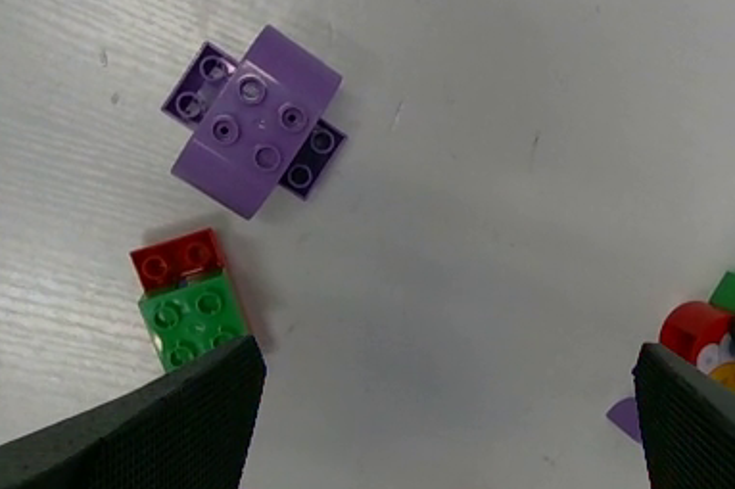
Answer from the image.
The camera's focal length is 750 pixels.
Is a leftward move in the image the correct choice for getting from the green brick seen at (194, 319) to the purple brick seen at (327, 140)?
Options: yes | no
no
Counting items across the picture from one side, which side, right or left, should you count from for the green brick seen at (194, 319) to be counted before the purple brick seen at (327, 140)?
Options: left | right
left
